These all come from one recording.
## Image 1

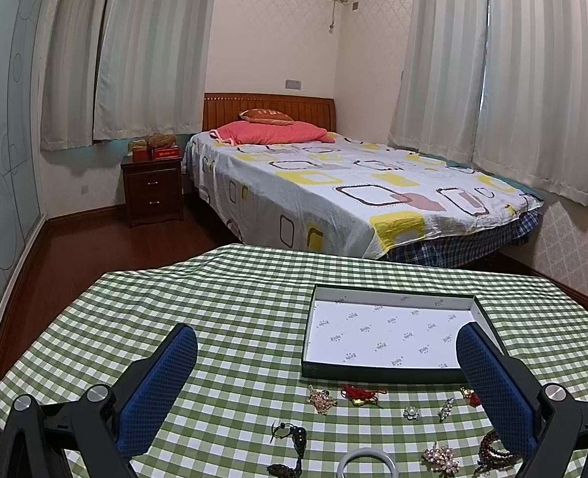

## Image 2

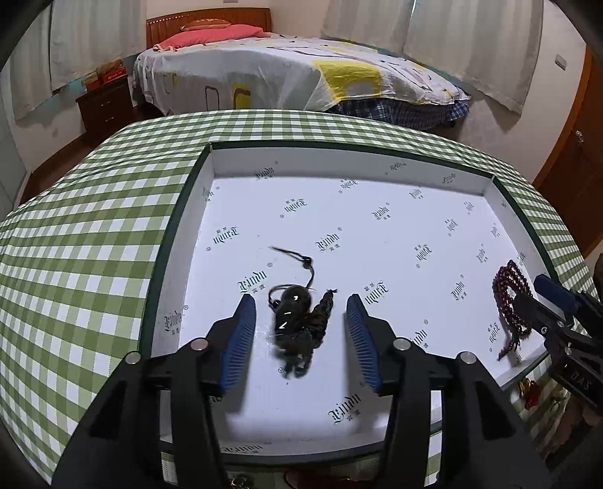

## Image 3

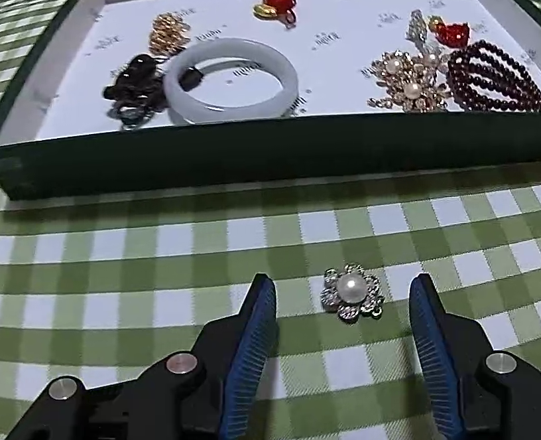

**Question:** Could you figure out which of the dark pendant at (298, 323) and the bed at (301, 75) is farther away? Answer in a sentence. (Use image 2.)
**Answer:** My answer is the bed.

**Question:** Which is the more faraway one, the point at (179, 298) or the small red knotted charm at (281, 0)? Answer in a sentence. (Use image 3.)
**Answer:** The small red knotted charm at (281, 0), it's more distant.

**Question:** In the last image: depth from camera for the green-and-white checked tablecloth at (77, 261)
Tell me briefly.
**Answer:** Depth: 0.16 meters.

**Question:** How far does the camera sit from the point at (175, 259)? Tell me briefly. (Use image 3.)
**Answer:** 0.16 meters.

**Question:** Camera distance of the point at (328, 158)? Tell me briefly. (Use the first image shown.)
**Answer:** Roughly 1.74 meters from the viewpoint.

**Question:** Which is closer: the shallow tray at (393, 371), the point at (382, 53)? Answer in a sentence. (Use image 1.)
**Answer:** That's the shallow tray at (393, 371).

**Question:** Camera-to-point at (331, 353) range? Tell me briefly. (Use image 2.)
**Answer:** Close to 0.12 meters.

